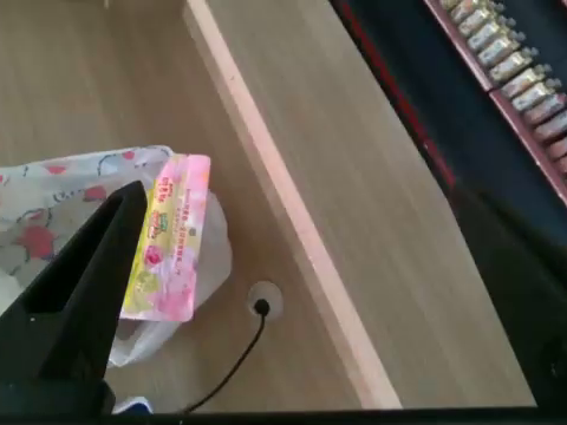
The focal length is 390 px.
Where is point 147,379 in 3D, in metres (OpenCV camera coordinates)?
(-0.164, 0.201, 0.452)

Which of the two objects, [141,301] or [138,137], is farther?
[138,137]

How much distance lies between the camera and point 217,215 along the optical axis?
48.5 cm

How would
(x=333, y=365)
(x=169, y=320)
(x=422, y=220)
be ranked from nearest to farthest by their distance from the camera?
(x=169, y=320) → (x=422, y=220) → (x=333, y=365)

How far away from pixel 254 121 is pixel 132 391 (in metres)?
0.34

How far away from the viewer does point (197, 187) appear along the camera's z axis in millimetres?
388

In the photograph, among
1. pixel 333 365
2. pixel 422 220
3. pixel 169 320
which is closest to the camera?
pixel 169 320

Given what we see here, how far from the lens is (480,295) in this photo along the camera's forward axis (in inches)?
16.00

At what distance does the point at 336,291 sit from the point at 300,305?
0.29 meters

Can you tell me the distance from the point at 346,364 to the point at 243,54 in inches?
18.17

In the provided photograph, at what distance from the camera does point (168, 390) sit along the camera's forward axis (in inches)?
18.04

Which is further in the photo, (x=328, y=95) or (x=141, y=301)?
(x=328, y=95)

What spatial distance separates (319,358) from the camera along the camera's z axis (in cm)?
57.9

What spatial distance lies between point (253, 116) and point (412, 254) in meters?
0.20

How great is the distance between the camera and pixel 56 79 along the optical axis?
22.12 inches

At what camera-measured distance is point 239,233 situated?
0.60 metres

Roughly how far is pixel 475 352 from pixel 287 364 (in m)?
0.27

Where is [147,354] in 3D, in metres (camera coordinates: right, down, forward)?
(-0.152, 0.158, 0.419)

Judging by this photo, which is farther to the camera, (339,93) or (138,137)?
(138,137)

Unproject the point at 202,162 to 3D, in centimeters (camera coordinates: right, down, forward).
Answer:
(-8.6, -5.3, 40.0)

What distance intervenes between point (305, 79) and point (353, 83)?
75 millimetres

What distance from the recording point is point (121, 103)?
59.8 cm

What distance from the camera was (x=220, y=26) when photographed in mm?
381
